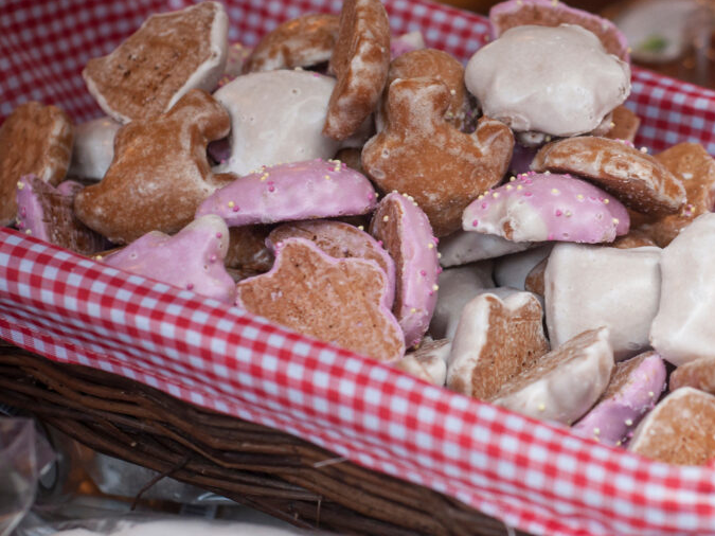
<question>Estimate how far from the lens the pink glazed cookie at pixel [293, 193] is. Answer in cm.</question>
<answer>51.4 cm</answer>
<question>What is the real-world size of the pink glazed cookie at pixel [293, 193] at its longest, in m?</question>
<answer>0.056 m</answer>
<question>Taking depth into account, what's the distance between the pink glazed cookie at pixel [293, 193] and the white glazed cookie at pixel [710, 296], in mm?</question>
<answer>136 mm</answer>
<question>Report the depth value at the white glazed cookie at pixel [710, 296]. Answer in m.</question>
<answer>0.496 m</answer>
